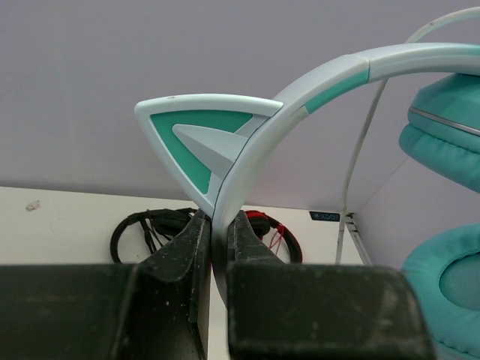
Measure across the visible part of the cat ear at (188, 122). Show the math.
Real size ≈ 3.7 cm
Opposite edges: (152, 99), (238, 155)
Apparent size = √((238 - 152)² + (155 - 99)²) = 103 px
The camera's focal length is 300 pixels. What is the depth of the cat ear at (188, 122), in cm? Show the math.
Distance from the camera = focal length · real size / apparent size = 300 · 3.7 / 103 = 10.8 cm
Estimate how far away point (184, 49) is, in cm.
50.3
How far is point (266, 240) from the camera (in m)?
0.74
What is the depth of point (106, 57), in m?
0.50
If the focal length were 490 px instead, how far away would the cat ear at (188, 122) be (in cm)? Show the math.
Distance from the camera = focal length · real size / apparent size = 490 · 3.7 / 103 = 17.6 cm
